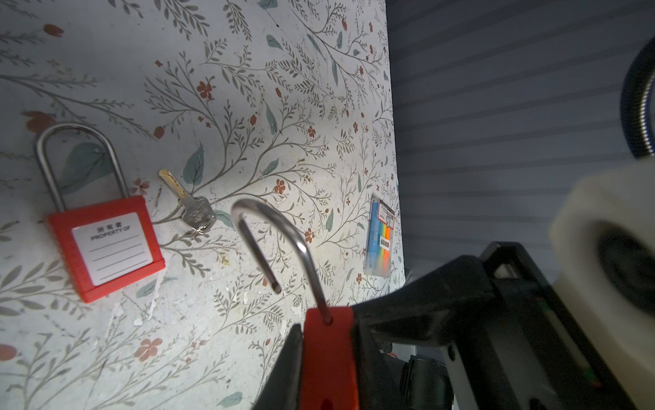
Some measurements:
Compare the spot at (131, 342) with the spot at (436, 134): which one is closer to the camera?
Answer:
the spot at (131, 342)
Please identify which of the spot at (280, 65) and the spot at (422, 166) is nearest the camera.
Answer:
the spot at (280, 65)
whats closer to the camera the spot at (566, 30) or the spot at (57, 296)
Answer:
the spot at (57, 296)
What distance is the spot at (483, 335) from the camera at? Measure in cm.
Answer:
11.2 centimetres
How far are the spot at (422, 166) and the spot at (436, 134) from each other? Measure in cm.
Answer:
7.9 centimetres
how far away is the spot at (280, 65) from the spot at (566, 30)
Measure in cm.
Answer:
54.2 centimetres
